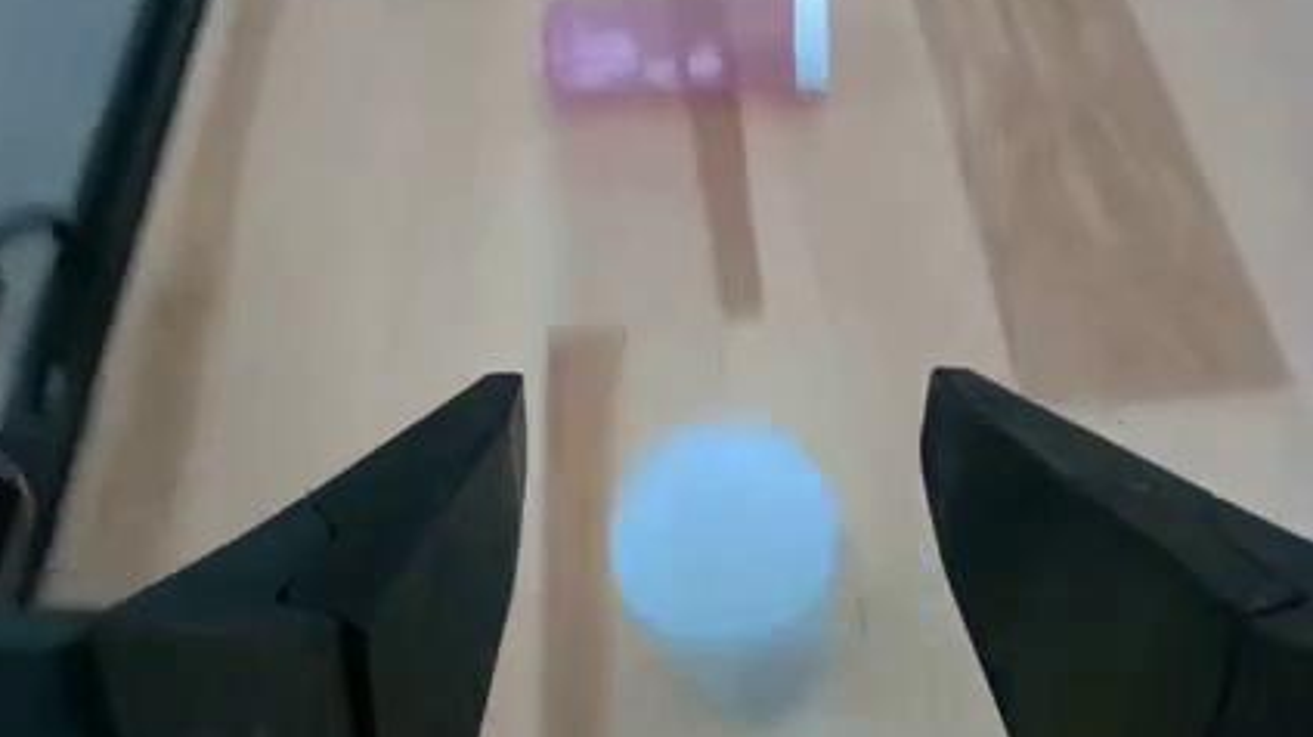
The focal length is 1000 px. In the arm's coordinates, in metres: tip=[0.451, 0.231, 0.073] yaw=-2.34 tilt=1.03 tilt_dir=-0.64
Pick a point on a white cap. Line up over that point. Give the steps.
White cap: at (723, 549)
Going straight down, the gripper lands at: (737, 459)
Gap right in the picture ≈ -0.003 m
Gap up in the picture ≈ -0.010 m
Picture right, in the arm's axes = (cos(yaw), sin(yaw)) = (cos(-2.34), sin(-2.34)) = (-0.696, -0.718)
Picture up, in the arm's axes = (-sin(yaw), cos(yaw)) = (0.718, -0.696)
Move = gap right × picture right + gap up × picture up = -0.003 × (-0.696, -0.718) + (-0.010) × (0.718, -0.696) = (-0.005, 0.009) m
New position = tip + move = (0.451, 0.231) + (-0.005, 0.009) = (0.446, 0.240) m
Length of the move = √((-0.005)² + 0.009²) = 0.010 m
Lined up to begin with (within 0.02 m)? 0.010 < 0.02, so yes
